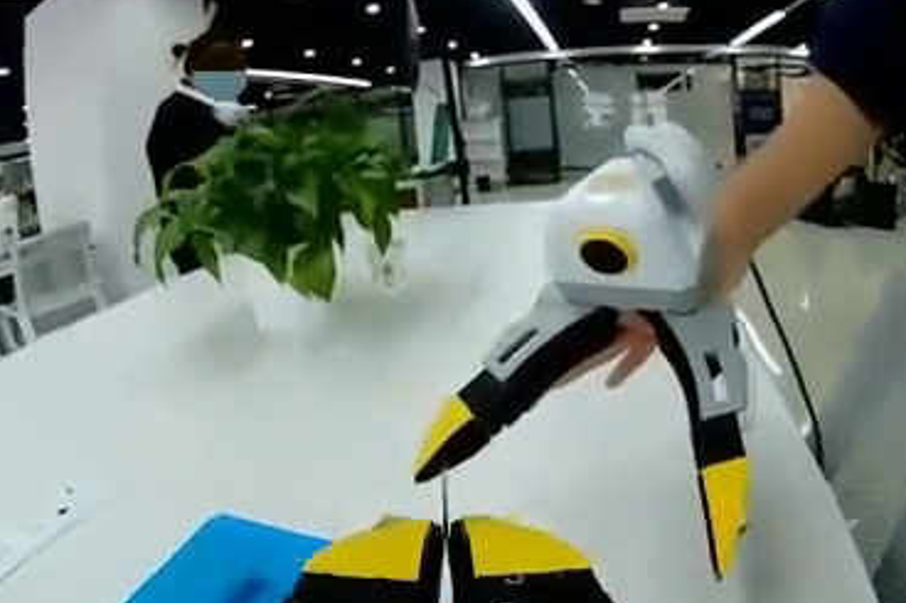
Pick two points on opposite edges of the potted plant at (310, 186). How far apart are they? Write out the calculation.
Physical span ≈ 29.2 cm
Edge pixels: (209, 269), (373, 135)
Apparent span = √((373 - 209)² + (269 - 135)²) = 212 px
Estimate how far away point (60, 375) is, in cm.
62.3
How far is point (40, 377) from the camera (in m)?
0.61
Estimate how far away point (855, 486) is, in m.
0.29
